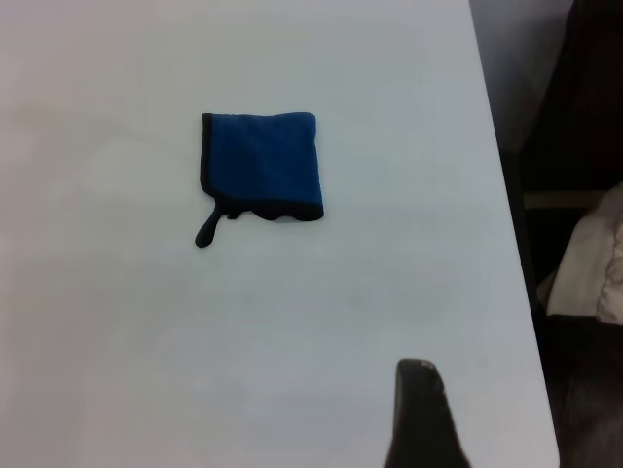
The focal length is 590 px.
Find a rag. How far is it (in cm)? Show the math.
Pixel: (260, 166)
Endpoints: (201, 180), (319, 179)
Size in the image = √((319 - 201)² + (180 - 179)²) = 118 px
True size ≈ 11.1 cm
Distance = focal length × true size / size in the image = 590 × 11.1 / 118 = 55.5 cm
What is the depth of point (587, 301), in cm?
76.3
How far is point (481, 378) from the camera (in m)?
0.477
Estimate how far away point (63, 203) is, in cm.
54.6
